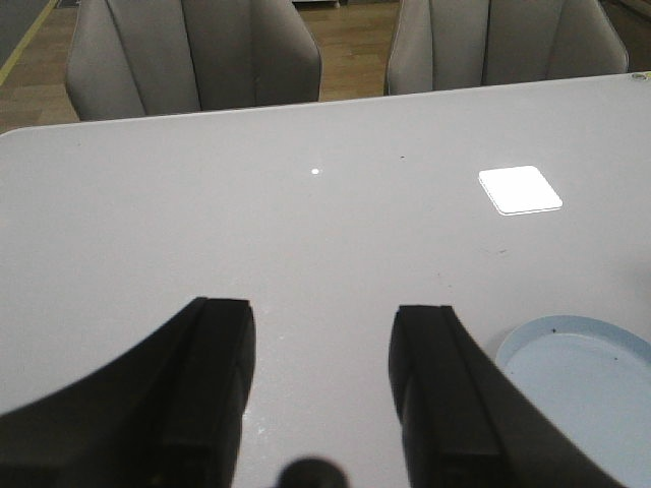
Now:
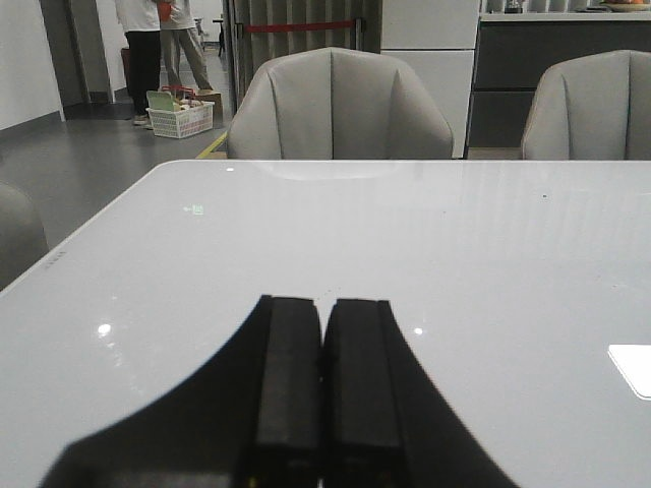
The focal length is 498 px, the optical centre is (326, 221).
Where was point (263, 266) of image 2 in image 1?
[134, 306]
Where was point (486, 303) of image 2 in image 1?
[344, 324]
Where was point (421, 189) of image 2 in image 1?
[288, 156]
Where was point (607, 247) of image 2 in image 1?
[450, 228]
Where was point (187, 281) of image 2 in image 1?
[56, 341]
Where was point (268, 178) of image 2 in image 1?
[124, 153]
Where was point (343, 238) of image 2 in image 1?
[212, 248]
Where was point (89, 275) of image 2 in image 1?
out of view
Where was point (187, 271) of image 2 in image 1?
[54, 327]
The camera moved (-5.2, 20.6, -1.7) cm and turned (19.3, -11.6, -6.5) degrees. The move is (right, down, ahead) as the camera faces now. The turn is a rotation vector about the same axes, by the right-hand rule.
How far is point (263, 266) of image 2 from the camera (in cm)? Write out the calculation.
Match in image 1: (134, 306)
Lens distortion: small
Without the rotation = (134, 306) rotated by (-19.3, 11.6, 6.5) degrees = (210, 466)
Disparity in y = 466 - 266 = 200 px
Pixels from centre = 466 - 221 = 245 px
Depth = (focal length * move down - pixels from centre * move ahead) / disparity = (498 * 20.6 - 245 * (-1.7)) / 200 = (10258.8 - (-416.5)) / 200 = 10675.3 / 200 = 53.4 cm
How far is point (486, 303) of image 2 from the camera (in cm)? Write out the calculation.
Match in image 1: (344, 324)
Lens distortion: small
Without the rotation = (344, 324) rotated by (-19.3, 11.6, 6.5) degrees = (433, 535)
Disparity in y = 535 - 303 = 232 px
Pixels from centre = 535 - 221 = 314 px
Depth = (focal length * move down - pixels from centre * move ahead) / disparity = (498 * 20.6 - 314 * (-1.7)) / 232 = (10258.8 - (-533.8)) / 232 = 10792.6 / 232 = 46.5 cm
